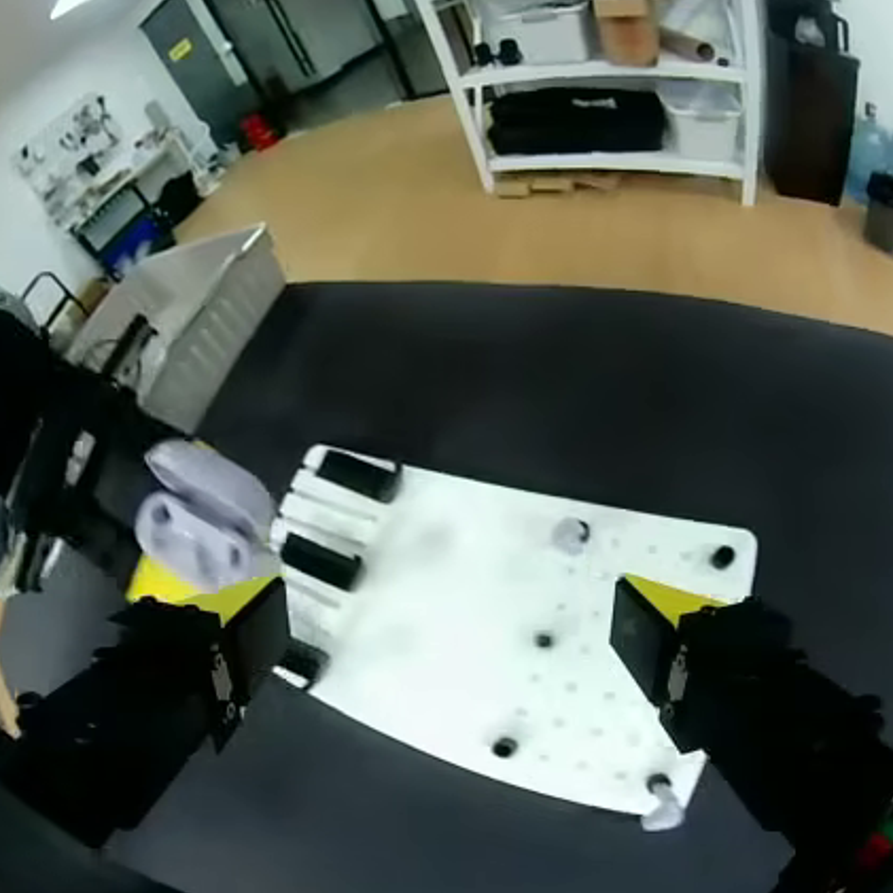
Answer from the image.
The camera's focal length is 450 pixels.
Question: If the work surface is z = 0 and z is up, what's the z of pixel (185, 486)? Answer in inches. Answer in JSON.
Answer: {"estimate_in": 6.4}

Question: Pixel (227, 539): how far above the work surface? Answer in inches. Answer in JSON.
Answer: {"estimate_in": 5.9}

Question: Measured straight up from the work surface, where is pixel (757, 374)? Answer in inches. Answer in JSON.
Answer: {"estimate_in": 0.0}

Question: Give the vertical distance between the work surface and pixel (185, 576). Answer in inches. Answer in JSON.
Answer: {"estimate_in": 5.8}

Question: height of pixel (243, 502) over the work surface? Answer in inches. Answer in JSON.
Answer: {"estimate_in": 6.1}

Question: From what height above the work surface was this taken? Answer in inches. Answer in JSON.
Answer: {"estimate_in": 9.6}

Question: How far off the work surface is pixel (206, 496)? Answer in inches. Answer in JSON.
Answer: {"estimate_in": 6.2}

